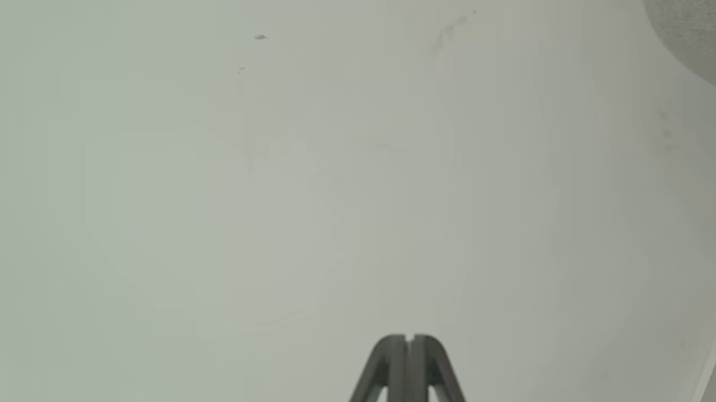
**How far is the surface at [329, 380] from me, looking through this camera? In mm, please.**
About 624 mm.

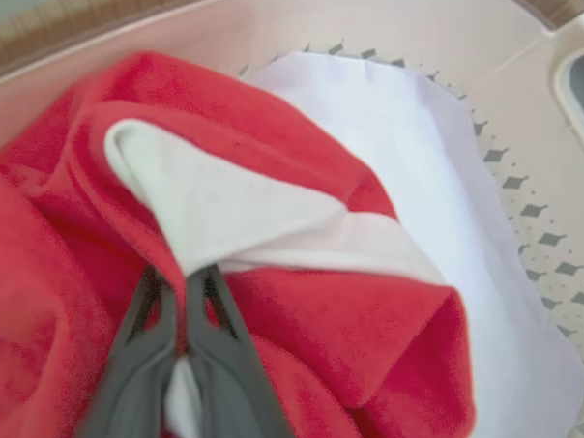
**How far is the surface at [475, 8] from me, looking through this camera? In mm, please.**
About 176 mm.

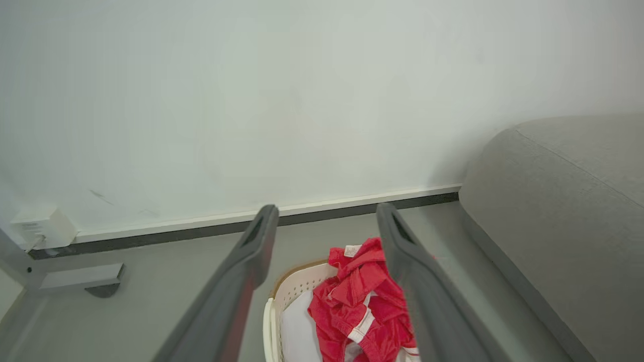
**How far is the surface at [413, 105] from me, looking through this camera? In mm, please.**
About 589 mm.

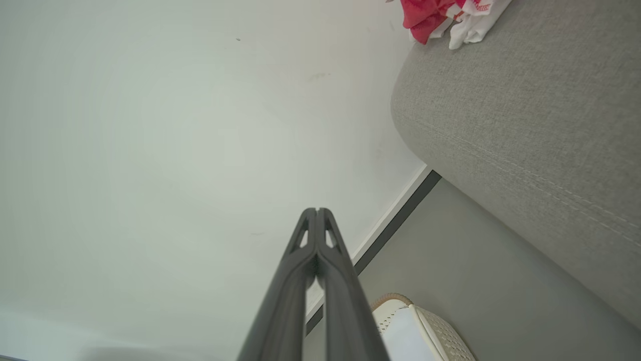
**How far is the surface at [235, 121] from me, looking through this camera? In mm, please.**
About 533 mm.

